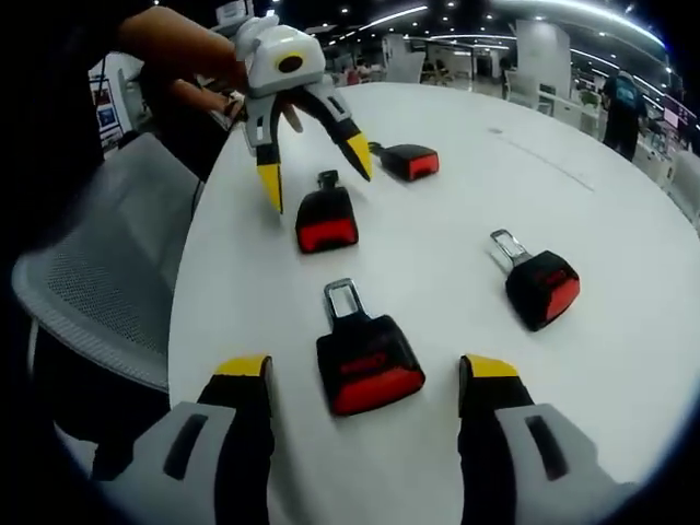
Q1. Pixel [237, 158] — depth?
A1. 0.497 metres

Q2. Pixel [531, 138] is how far from the camera?
A2. 0.367 metres

Q3. At what distance from the camera does pixel [312, 147] appear?
A3. 0.421 metres

Q4. Please determine whether pixel [523, 242] is closer to the camera than pixel [232, 187]. Reply YES or NO.
A4. YES

Q5. How far off is pixel [330, 232] from whoever took this picture?
A5. 0.183 metres

Q6. Pixel [312, 147] and pixel [385, 181]: distance?
A6. 0.230 metres

Q7. What's the depth to pixel [385, 181]?
A7. 0.274 metres

